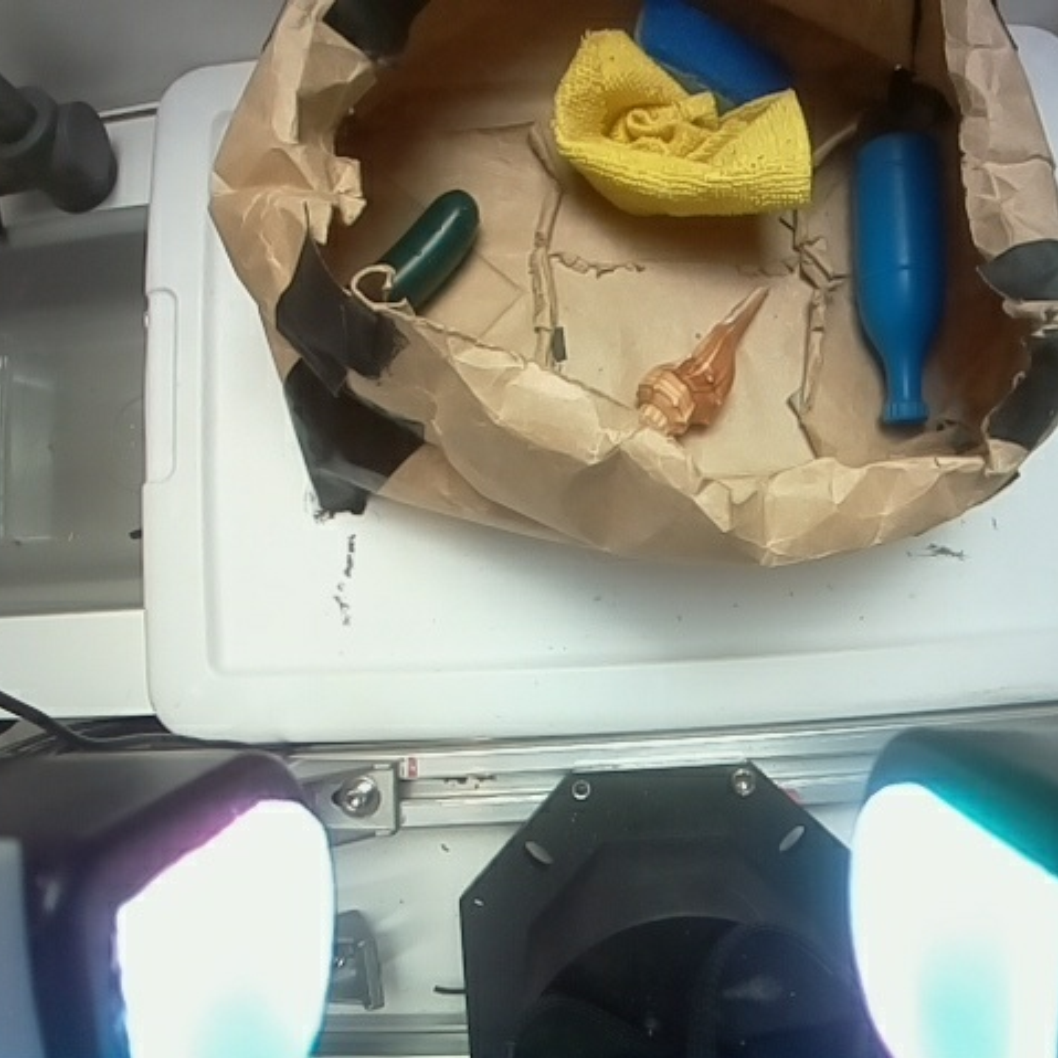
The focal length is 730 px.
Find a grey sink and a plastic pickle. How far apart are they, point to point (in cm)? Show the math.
Grey sink: at (5, 420), depth ≈ 31.5 cm
Plastic pickle: at (427, 246), depth ≈ 28.0 cm
Gap across the image ≈ 21.0 cm
Depth gap = 31.5 - 28.0 = 3.5 cm
Total distance = √(gap across the image² + depth gap²) = √(21.0² + 3.5²) = 21.3 cm
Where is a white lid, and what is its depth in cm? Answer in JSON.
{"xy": [650, 632], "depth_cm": 28.5}
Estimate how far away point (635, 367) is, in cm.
29.4
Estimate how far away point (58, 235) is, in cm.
31.9
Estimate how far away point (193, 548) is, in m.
0.297
